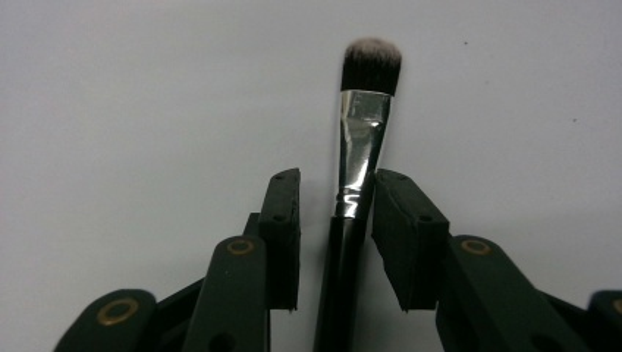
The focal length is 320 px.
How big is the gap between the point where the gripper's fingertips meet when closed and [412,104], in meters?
0.045

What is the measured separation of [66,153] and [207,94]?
2.31 inches

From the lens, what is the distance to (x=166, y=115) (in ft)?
0.401

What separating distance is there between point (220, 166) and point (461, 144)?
0.089 m

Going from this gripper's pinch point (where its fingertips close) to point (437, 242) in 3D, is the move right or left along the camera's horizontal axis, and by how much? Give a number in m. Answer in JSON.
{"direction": "right", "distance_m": 0.018}

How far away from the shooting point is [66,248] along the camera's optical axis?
0.379ft

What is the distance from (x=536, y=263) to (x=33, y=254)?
17.9 centimetres

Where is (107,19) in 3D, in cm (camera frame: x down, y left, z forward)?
(-6.4, 8.4, 13.0)

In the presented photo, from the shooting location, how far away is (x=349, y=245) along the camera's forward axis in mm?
88

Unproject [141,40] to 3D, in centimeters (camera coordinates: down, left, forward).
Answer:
(-5.5, 6.8, 12.8)

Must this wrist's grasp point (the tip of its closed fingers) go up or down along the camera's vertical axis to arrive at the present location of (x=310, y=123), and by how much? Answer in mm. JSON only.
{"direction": "up", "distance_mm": 26}

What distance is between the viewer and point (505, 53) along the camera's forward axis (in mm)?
120

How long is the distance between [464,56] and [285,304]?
0.359 feet

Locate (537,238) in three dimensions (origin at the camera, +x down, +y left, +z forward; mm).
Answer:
(22, -79, 110)

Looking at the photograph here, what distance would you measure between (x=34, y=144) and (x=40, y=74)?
0.096 ft

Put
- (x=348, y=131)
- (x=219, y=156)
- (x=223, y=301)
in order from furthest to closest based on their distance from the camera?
(x=219, y=156)
(x=348, y=131)
(x=223, y=301)

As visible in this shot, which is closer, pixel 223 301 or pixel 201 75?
pixel 223 301

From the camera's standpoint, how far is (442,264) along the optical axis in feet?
0.218

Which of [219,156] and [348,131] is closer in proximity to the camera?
[348,131]

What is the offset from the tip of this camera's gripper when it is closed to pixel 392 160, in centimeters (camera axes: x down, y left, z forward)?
(-1.2, -2.0, 0.1)

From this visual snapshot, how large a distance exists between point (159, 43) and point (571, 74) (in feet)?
0.523

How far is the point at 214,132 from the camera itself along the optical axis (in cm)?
12.0

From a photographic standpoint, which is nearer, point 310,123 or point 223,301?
point 223,301

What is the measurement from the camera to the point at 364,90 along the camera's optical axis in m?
0.099

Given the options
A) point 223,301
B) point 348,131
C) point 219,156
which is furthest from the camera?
point 219,156

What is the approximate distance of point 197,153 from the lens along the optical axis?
11.9 cm

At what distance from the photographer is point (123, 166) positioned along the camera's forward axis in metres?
0.120
